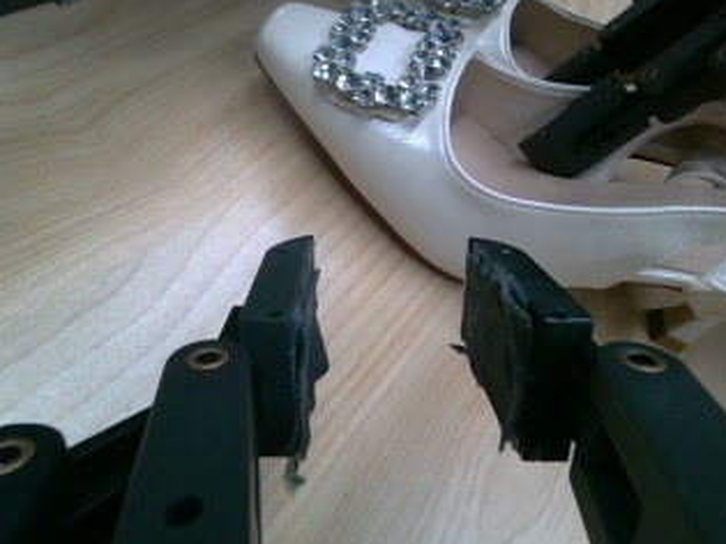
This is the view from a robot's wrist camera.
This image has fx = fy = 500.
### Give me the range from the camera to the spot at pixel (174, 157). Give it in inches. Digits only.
6.4

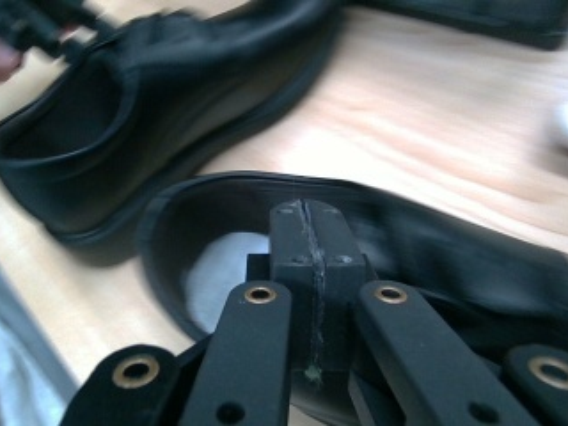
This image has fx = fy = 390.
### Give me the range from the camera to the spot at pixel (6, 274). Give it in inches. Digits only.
11.2

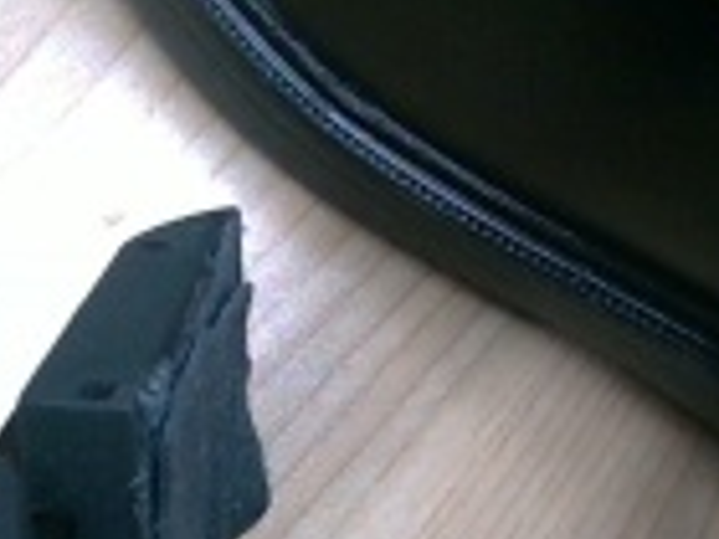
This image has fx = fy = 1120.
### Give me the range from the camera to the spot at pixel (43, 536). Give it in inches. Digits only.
2.8

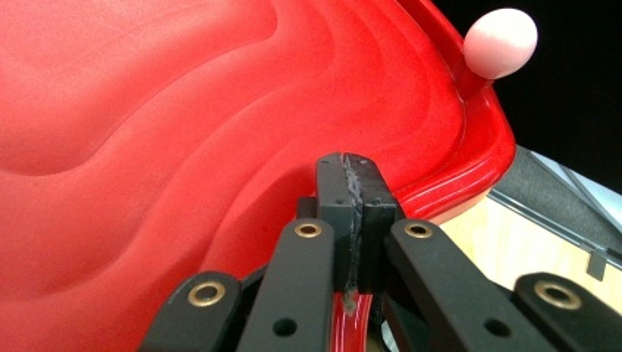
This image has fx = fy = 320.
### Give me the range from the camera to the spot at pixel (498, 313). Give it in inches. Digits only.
2.0

